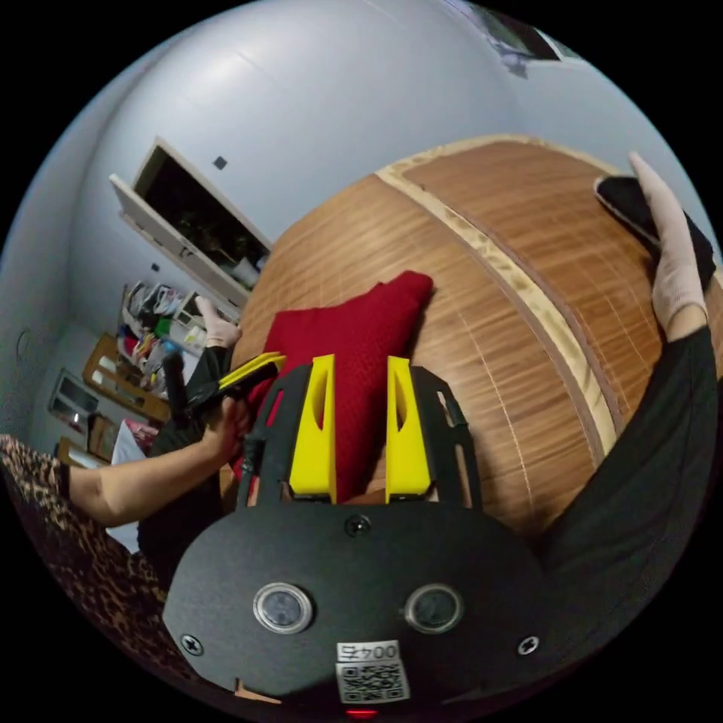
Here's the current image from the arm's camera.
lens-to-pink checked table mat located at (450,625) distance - not found
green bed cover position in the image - green bed cover not found
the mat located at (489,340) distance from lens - 228 millimetres
